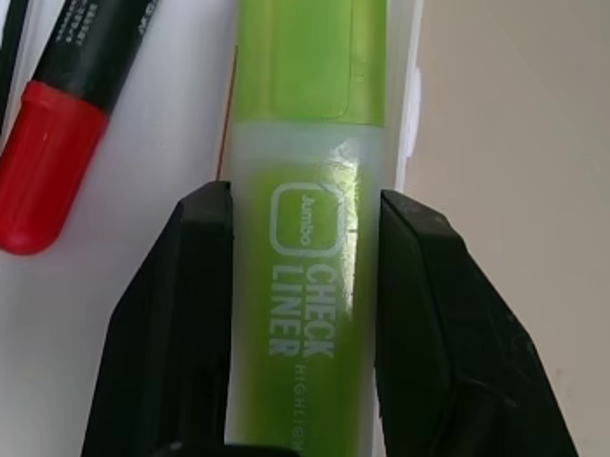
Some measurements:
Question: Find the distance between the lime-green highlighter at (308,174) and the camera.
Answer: 10.7 cm

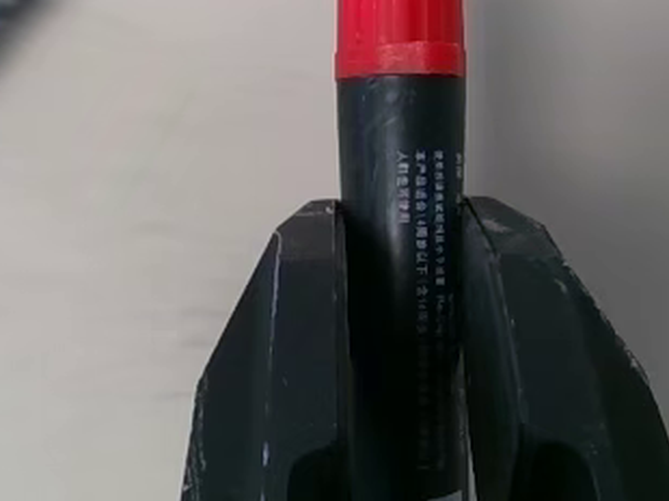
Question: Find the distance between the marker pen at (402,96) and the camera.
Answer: 11.7 cm

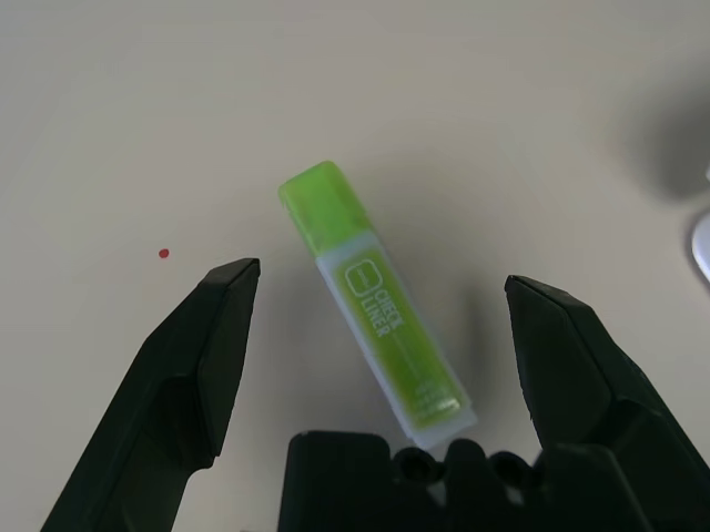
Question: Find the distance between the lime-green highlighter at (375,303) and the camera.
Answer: 15.1 cm

